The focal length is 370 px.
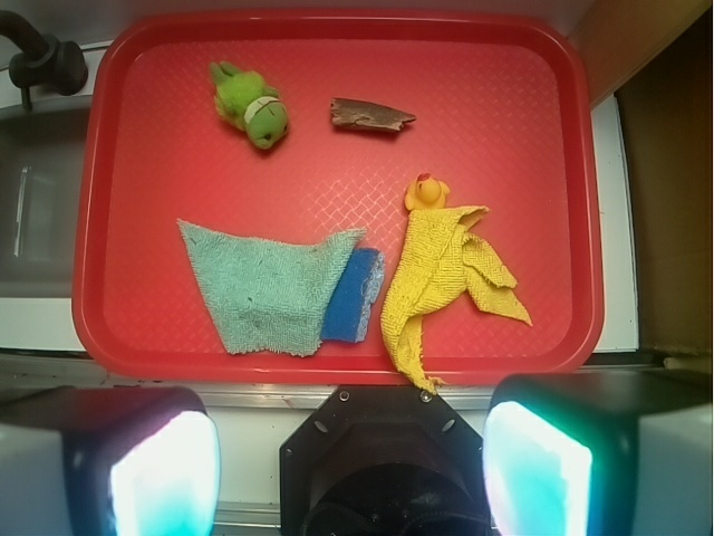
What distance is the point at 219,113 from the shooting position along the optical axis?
0.28 meters

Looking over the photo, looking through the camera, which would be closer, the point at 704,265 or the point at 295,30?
the point at 704,265

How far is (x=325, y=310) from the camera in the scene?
265 millimetres

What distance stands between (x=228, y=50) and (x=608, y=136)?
0.33 metres

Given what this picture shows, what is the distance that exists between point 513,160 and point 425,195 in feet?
0.29

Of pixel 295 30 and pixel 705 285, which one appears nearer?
pixel 705 285

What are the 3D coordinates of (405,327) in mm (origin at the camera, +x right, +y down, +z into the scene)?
(47, 39, 263)

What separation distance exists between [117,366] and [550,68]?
43.3 centimetres

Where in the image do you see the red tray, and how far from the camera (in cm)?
[501,134], 29.5 cm

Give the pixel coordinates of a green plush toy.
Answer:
(252, 103)

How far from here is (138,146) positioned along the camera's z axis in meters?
0.30

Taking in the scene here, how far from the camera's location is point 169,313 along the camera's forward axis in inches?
11.37

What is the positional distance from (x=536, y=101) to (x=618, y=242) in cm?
13.6

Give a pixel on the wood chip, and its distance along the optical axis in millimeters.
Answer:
(370,115), 283 millimeters

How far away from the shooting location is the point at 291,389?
283 millimetres

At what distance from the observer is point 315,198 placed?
294mm

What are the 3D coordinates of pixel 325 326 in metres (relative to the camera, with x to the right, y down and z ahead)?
(-0.010, 0.038, 0.267)

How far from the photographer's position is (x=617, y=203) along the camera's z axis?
291 millimetres

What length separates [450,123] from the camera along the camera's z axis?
29.7cm

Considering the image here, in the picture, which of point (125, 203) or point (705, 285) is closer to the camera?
point (705, 285)
